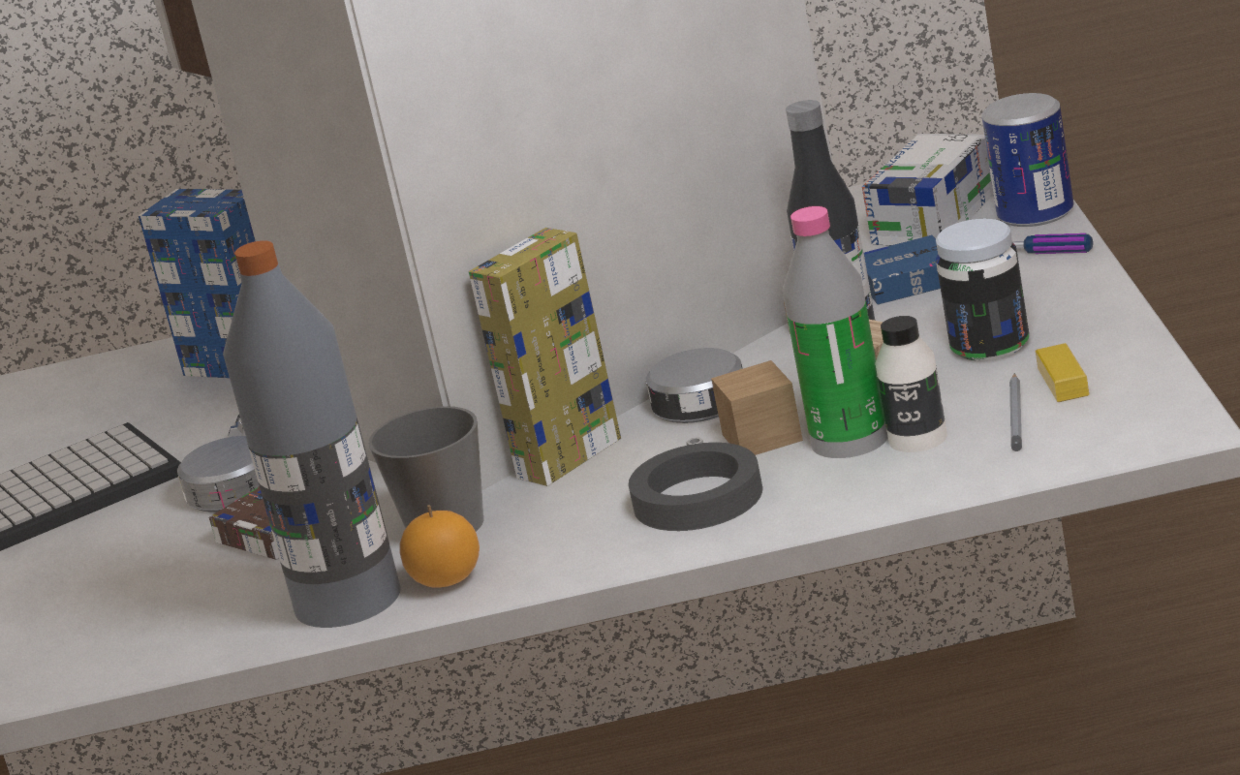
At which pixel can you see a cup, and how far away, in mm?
(431, 462), 2378 mm

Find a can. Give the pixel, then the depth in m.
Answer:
(217, 474), 2.551 m

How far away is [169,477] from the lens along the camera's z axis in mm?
2641

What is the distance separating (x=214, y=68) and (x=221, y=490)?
36.5cm

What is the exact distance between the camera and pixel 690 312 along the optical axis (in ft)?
8.573

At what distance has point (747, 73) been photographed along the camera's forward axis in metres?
2.598

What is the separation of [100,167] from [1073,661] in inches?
48.65

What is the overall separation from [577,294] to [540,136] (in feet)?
0.447

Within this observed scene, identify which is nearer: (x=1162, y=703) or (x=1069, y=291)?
(x=1069, y=291)

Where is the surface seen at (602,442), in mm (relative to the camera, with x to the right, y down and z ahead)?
(-15, 47, 2523)

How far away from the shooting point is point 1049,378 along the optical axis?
2450 millimetres

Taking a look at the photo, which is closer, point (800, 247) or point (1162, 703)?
point (800, 247)

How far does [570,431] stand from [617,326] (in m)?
0.121

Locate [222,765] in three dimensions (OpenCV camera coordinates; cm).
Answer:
(-46.5, 44.2, 342.5)

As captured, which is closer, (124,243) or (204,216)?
(204,216)

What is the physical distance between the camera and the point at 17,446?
278.3 cm

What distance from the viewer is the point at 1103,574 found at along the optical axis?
11.619 feet

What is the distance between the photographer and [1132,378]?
245.4cm

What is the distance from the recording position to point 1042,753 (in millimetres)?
3218
